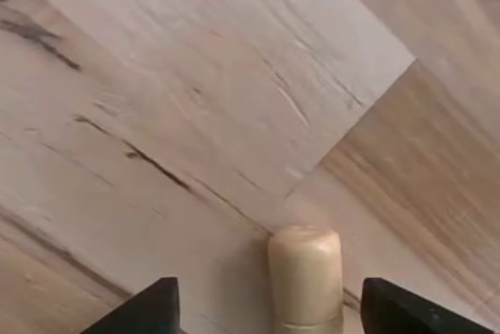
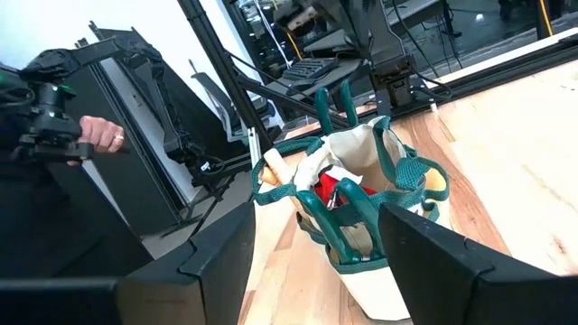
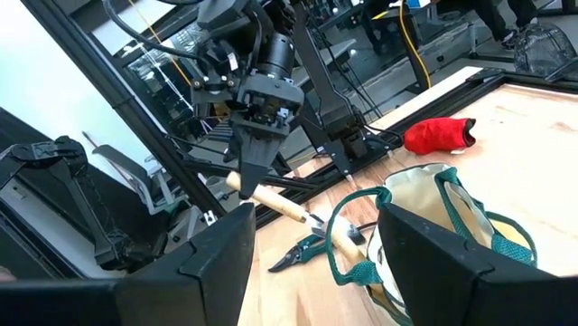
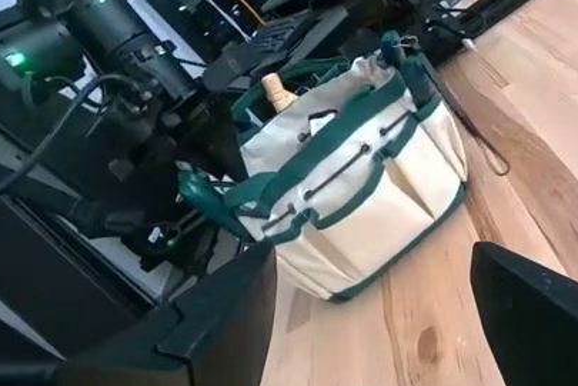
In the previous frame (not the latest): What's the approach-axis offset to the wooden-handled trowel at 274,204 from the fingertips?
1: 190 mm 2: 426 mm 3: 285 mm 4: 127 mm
1
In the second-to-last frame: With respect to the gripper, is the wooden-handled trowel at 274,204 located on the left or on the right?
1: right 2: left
2
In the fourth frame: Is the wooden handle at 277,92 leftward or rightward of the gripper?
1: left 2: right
1
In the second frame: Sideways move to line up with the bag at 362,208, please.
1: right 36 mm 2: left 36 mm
1
